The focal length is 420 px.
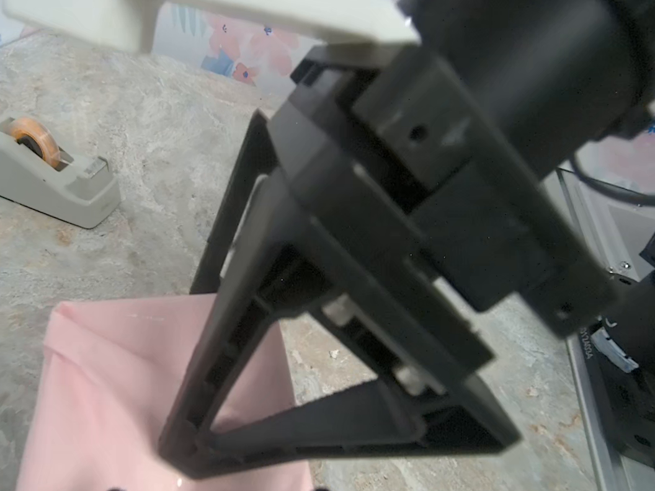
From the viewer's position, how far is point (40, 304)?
0.261 m

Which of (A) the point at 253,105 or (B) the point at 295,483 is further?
(A) the point at 253,105

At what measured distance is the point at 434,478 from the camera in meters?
0.281

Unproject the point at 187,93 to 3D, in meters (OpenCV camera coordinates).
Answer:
(-0.188, -0.189, 0.540)

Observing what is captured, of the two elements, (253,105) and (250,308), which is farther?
(253,105)

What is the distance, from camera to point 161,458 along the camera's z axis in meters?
0.104

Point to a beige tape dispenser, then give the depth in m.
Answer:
(48, 172), 0.305 m

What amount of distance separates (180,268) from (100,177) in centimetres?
10.0

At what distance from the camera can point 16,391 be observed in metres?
0.216

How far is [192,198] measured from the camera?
396mm

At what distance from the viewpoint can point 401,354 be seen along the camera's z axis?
0.088 meters

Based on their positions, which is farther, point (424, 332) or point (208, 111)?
point (208, 111)

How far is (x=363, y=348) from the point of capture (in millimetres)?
95

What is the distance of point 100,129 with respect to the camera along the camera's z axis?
1.406 ft

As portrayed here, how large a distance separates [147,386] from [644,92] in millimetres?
140

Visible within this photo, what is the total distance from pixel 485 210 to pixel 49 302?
0.961 feet

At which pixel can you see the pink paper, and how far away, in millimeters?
[125,391], 111 millimeters

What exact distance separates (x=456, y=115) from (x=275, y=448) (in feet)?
0.271

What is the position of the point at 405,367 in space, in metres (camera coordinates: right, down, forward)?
(0.015, 0.025, 0.095)
